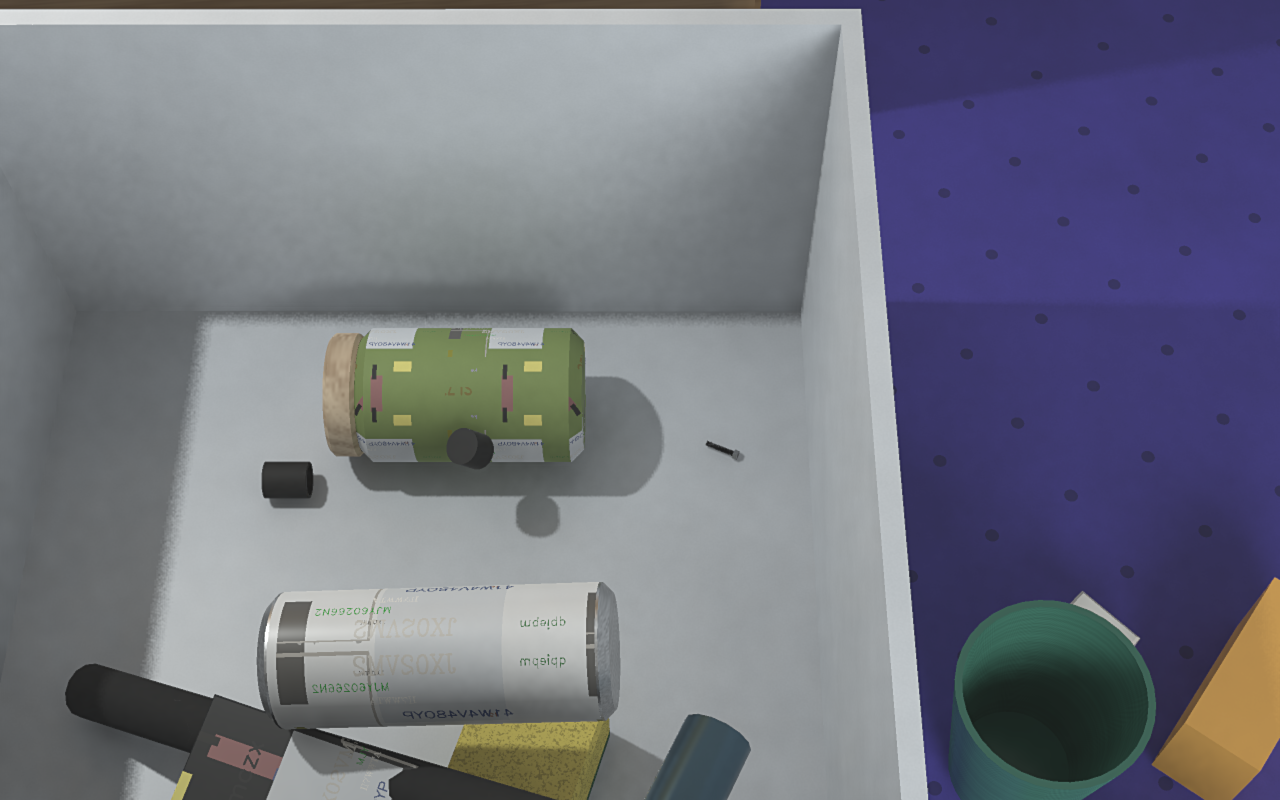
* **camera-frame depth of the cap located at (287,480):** 823 mm
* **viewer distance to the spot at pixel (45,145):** 776 mm
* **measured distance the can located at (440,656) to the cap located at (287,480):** 223 mm
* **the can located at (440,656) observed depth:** 631 mm
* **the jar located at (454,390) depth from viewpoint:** 797 mm
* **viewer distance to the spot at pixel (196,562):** 820 mm
